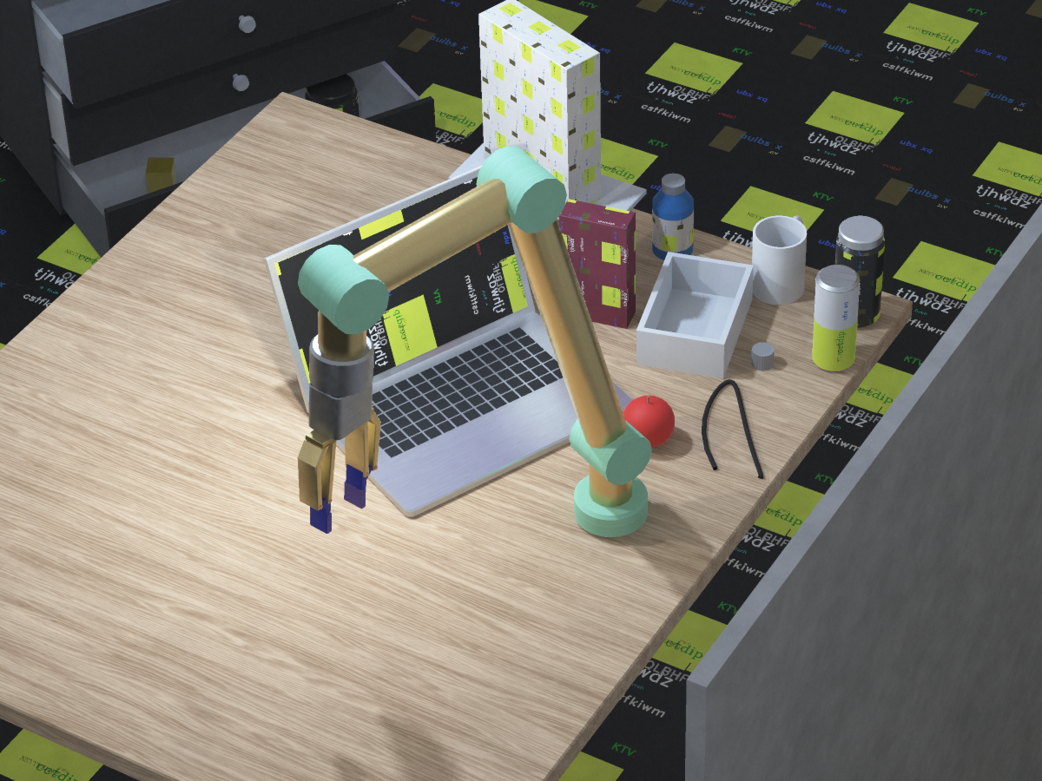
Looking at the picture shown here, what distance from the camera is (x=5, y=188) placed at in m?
5.260

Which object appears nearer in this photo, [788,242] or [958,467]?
[958,467]

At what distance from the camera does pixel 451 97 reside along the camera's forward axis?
213.83 inches

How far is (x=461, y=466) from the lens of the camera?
145.51 inches

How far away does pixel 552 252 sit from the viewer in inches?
129.68

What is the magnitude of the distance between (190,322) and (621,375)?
1.829ft

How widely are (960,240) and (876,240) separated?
4.321 feet

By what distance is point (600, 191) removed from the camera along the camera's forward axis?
3.917 metres

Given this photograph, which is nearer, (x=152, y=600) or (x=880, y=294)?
(x=152, y=600)

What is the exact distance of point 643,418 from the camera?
145.37 inches

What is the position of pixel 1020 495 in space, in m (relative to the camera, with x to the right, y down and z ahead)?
(0.570, 0.120, 3.530)

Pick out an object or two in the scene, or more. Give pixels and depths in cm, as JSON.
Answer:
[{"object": "cap", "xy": [762, 356], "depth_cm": 381.9}, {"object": "box", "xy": [603, 259], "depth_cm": 384.1}]

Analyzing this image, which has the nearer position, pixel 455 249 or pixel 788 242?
pixel 455 249

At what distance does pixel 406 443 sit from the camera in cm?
372.7

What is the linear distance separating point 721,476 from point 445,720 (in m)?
0.505

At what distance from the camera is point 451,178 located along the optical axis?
3817mm

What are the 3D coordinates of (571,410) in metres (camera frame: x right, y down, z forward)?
(0.062, 0.025, 3.768)

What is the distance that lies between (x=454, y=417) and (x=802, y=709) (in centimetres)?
84.7
